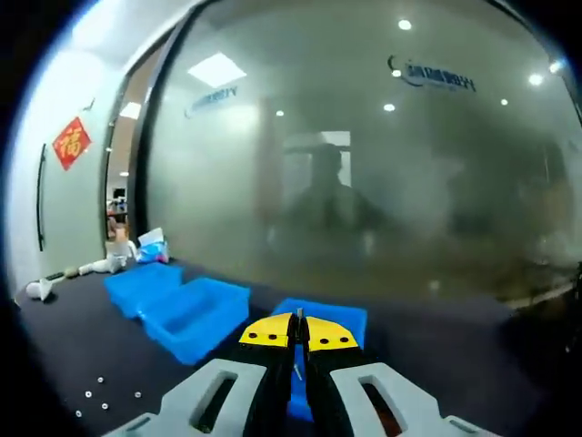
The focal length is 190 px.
Measured from the camera, the farther of pixel (346,134) and pixel (188,304) is pixel (346,134).
Pixel (243,298) is at a depth of 11.0 in.
Measured from the camera, the farther of pixel (385,346) and pixel (382,281) is pixel (382,281).
In camera coordinates, pixel (154,145) has a depth of 23.4 in.
The distance from the camera to pixel (148,321) is 6.9 in.
